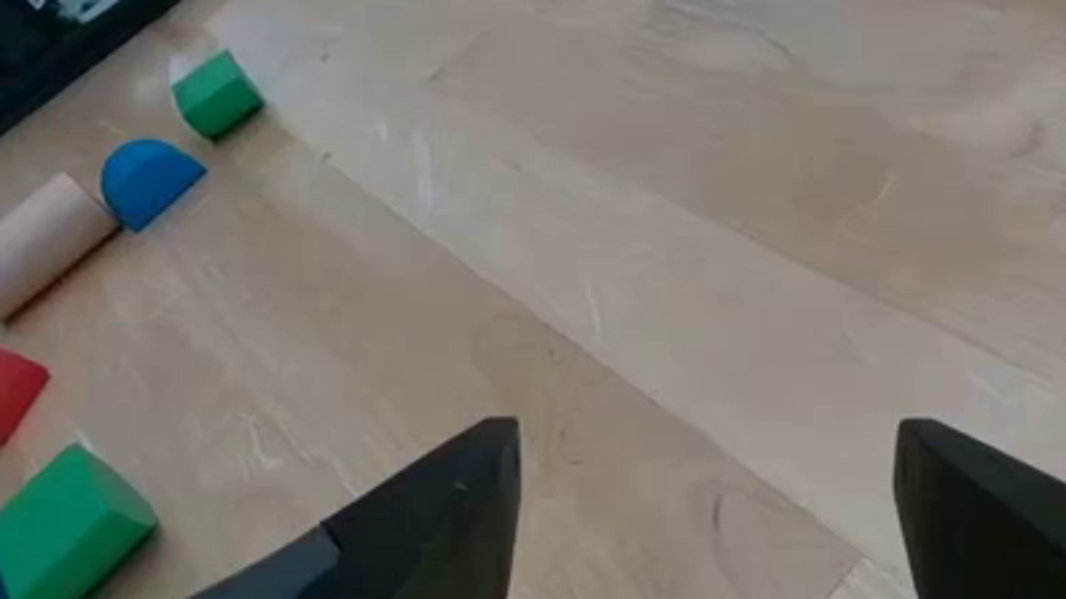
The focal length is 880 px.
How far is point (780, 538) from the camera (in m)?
0.161
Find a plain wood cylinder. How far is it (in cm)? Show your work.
Position in the image: (57, 226)
Edges: (2, 221), (51, 281)
Size in pixels = √((51 - 2)² + (281 - 221)²) = 77 px
Actual size ≈ 2.9 cm
Distance from the camera = focal length × actual size / size in pixels = 880 × 2.9 / 77 = 33.1 cm
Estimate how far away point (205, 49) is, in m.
0.470
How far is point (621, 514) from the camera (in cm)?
17.7
